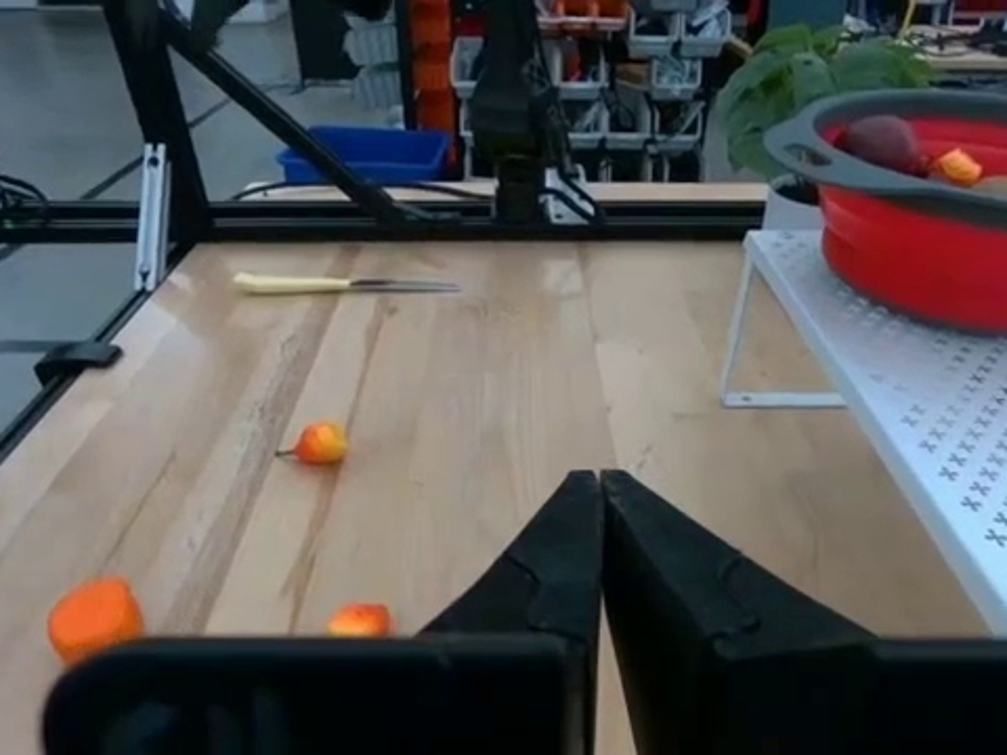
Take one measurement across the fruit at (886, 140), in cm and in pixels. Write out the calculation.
True size ~ 4.1 cm
Endpoints: (849, 128), (922, 153)
Size in the image = sqrt((922 - 849)**2 + (153 - 128)**2) = 77 px
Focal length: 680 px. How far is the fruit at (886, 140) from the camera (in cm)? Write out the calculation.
Distance from the camera = focal length * true size / size in the image = 680 * 4.1 / 77 = 36.2 cm
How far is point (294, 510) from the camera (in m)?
0.42
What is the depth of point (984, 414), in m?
0.29
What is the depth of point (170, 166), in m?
0.68
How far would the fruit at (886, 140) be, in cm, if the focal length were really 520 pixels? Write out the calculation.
Distance from the camera = focal length * true size / size in the image = 520 * 4.1 / 77 = 27.7 cm
